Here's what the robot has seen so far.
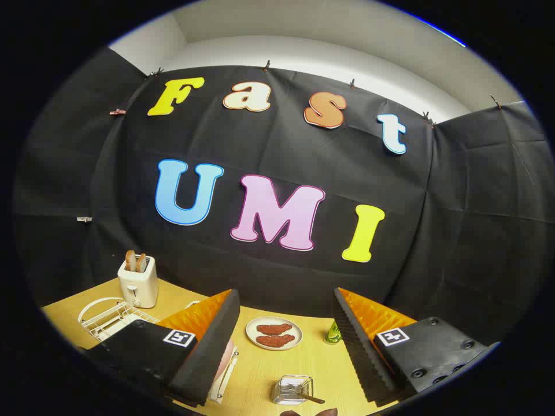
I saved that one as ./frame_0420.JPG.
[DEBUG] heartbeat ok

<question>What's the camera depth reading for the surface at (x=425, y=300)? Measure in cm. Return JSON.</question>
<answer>{"estimate_cm": 67.0}</answer>
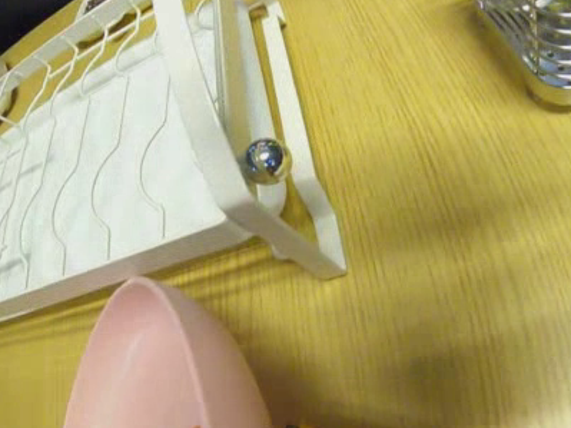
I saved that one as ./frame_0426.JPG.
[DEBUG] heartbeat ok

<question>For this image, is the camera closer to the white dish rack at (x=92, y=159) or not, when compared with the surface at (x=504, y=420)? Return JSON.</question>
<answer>{"estimate": false}</answer>
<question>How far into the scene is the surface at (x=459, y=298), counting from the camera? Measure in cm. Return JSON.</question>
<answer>{"estimate_cm": 17.8}</answer>
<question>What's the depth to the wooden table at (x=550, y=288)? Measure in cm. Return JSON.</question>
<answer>{"estimate_cm": 16.2}</answer>
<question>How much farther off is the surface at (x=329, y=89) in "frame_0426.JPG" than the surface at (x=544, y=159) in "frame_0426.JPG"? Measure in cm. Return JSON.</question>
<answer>{"estimate_cm": 8.0}</answer>
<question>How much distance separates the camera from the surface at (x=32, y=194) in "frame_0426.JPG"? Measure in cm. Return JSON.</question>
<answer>{"estimate_cm": 35.5}</answer>
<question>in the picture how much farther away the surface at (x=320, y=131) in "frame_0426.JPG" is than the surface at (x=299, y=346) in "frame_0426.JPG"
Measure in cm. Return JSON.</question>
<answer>{"estimate_cm": 5.4}</answer>
